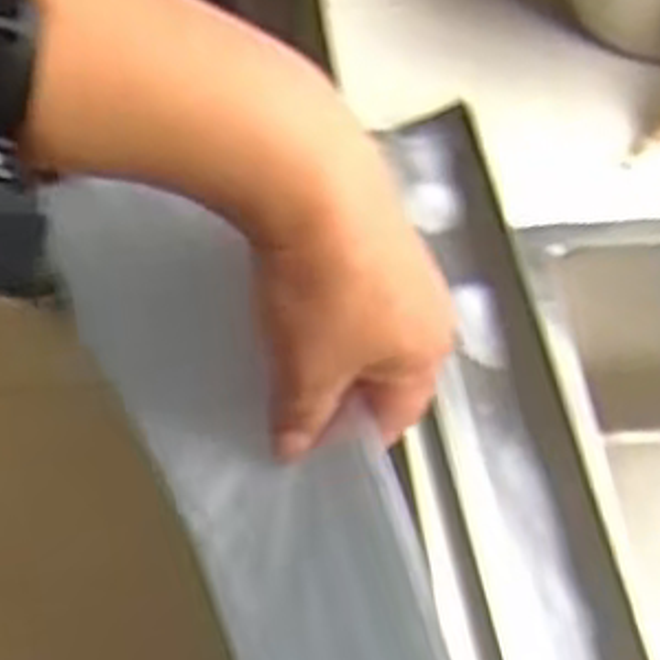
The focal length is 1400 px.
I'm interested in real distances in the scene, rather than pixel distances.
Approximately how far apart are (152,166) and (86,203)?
0.123 meters

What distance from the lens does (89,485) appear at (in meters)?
1.638

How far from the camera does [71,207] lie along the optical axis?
54.2 cm

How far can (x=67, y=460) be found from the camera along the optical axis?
64.85 inches

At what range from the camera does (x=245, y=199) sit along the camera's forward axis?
1.414 feet

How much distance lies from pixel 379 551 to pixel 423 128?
414 mm

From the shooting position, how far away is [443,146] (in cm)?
85.5

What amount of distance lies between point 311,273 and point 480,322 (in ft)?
1.133

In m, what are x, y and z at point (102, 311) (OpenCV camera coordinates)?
(-0.089, -0.007, 0.552)

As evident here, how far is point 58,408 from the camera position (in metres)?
1.647

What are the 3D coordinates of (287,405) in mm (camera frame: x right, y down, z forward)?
(-15, 28, 504)

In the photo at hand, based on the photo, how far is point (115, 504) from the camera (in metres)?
1.630

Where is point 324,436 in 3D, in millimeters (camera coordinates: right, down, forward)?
(-2, 40, 519)

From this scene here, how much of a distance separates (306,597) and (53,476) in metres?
1.179

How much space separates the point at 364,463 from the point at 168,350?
10.0 cm

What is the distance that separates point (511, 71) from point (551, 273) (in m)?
0.193

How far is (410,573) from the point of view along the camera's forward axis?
48.8cm

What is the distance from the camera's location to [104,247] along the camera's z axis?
54.8 cm
